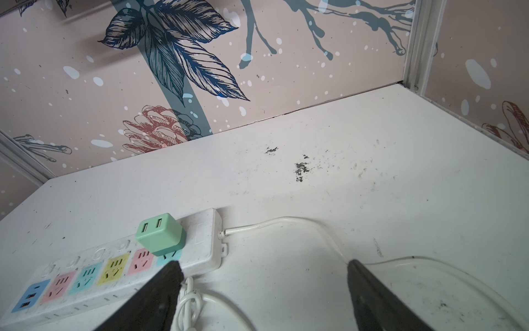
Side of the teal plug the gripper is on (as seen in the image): right
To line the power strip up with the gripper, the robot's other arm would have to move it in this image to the right.
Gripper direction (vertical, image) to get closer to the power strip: down.
